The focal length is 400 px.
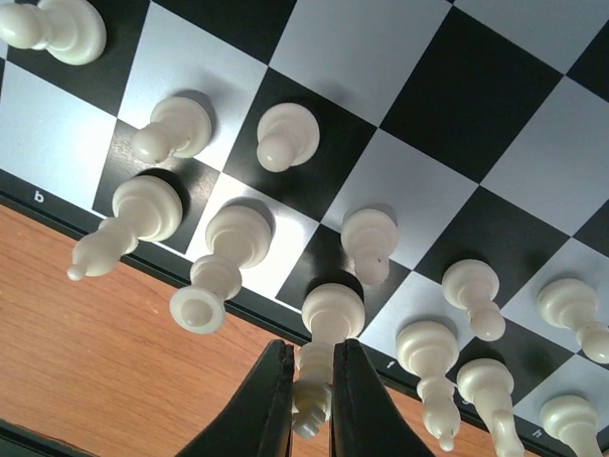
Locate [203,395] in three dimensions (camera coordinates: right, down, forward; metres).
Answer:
(-0.045, 0.075, 0.179)

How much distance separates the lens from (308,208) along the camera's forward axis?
11.3 cm

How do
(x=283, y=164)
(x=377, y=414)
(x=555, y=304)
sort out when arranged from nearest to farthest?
(x=377, y=414), (x=283, y=164), (x=555, y=304)

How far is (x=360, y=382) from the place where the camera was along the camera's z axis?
0.07 m

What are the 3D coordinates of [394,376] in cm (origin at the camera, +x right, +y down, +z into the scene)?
(3.2, 5.2, 13.9)

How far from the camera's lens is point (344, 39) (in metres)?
0.09

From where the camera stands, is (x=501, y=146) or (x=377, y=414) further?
(x=501, y=146)

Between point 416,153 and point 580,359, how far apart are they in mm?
92

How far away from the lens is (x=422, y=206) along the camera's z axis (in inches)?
4.29

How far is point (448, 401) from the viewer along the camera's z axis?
108 millimetres

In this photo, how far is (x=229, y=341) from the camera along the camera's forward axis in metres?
0.16

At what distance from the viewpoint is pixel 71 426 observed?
7.85 inches

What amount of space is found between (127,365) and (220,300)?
4.63 inches

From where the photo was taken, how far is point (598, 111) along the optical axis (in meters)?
0.09

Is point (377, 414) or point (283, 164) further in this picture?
point (283, 164)

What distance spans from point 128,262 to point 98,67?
0.06m

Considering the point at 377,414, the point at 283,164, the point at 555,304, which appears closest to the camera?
the point at 377,414

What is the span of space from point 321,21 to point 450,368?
11.6 centimetres

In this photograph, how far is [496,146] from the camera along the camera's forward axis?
0.326 feet

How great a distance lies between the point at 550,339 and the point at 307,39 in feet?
0.38

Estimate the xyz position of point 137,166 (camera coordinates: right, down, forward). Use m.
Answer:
(-0.048, -0.018, 0.113)

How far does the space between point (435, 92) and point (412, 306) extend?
0.214ft

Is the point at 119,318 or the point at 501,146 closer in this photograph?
the point at 501,146
